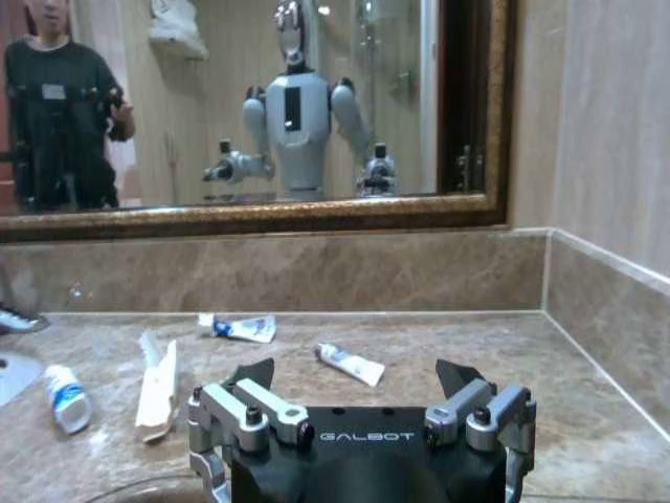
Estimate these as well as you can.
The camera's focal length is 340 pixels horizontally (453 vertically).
In this image, the depth of the white tube at (351, 365) is roughly 520mm.
In this image, the depth of the spot at pixel (358, 335) is roughly 620mm.
In this image, the depth of the spot at pixel (513, 268) is roughly 649mm.
In this image, the depth of the spot at pixel (491, 424) is roughly 124mm.
In this image, the depth of the spot at pixel (624, 112) is roughly 454mm.
In this image, the depth of the spot at pixel (521, 432) is roughly 155mm.
